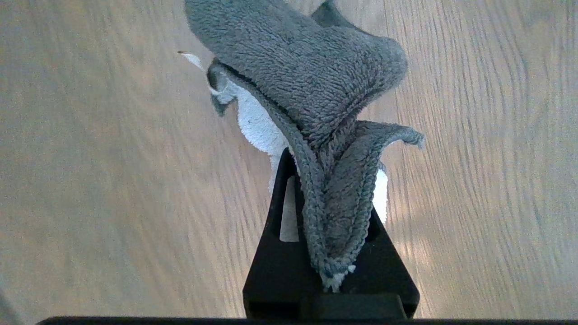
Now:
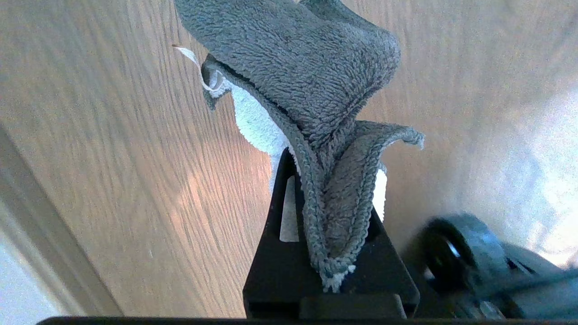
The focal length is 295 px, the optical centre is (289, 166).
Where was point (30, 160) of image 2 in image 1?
out of view
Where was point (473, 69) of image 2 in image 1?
out of view
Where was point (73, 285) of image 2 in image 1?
out of view
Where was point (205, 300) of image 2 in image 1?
out of view
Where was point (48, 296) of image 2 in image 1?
out of view
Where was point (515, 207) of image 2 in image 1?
out of view
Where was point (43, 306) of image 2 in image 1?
out of view
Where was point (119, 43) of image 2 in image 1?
[177, 272]
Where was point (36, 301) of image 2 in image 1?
out of view
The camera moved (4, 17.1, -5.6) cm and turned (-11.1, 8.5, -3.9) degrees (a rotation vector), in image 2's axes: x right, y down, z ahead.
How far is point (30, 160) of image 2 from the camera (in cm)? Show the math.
In image 1: out of view, so can't triangulate
Depth ≈ 35.3 cm
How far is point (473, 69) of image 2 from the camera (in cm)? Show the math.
In image 1: out of view, so can't triangulate
Depth ≈ 41.1 cm
